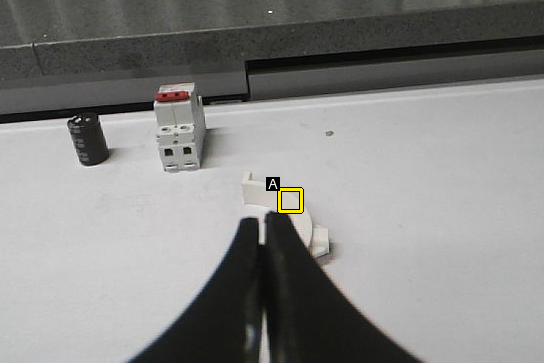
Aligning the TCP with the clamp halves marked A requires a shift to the right.
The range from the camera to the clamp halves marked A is 15.2 inches.
